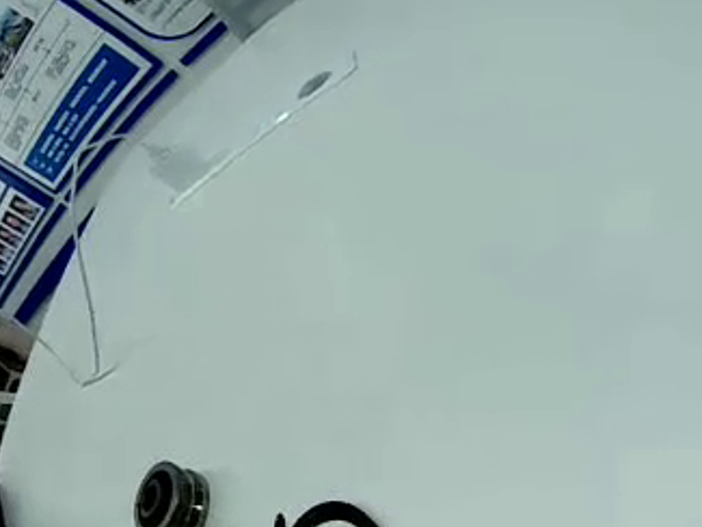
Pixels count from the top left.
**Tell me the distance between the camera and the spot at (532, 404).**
It's about 12.8 centimeters away.

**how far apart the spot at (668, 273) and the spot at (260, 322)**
Roughly 19.8 centimeters in a straight line.

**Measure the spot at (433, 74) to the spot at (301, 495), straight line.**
26.5 centimeters

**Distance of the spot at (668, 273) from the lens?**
Depth: 12.2 centimeters.

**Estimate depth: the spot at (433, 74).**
It's about 28.9 centimeters away.

